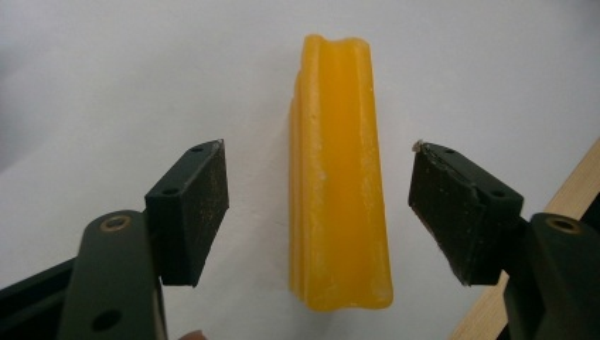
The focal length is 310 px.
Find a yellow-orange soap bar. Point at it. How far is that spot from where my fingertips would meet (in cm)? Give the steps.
Where the fingertips would meet: pixel (313, 156), depth ≈ 10.8 cm
Yellow-orange soap bar: pixel (340, 279), depth ≈ 10.2 cm
Ahead = object depth − fingertip depth = 10.2 − 10.8 = -0.6 cm
Right of the fingertips ≈ 0.9 cm
Down from the fingertips ≈ 4.1 cm
Distance = √(ahead² + right² + down²) = √((-0.6)² + 0.9² + 4.1²) = 4.2 cm
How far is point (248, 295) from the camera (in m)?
0.161
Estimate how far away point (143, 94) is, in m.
0.186
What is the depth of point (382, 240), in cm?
10.9
